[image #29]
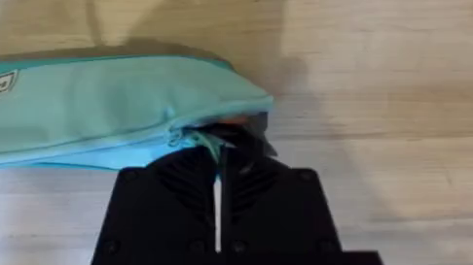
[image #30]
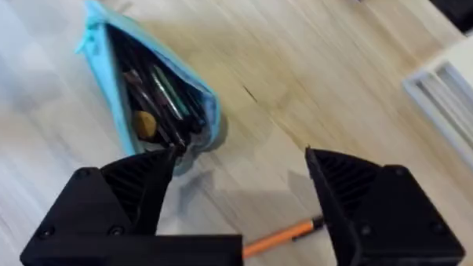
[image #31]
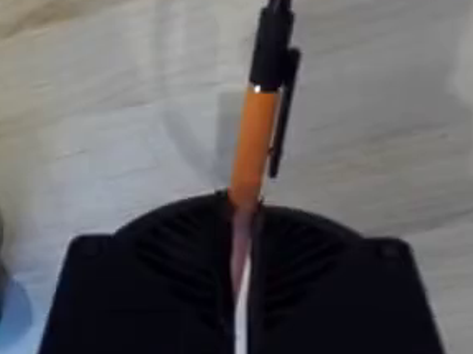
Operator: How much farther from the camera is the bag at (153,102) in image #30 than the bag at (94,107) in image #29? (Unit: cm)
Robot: 14.9 cm.
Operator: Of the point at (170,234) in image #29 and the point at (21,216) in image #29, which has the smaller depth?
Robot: The point at (170,234) in image #29.
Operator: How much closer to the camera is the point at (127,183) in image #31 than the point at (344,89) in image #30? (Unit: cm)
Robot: 11.3 cm.
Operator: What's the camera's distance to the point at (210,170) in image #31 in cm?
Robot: Approximately 28.8 cm.
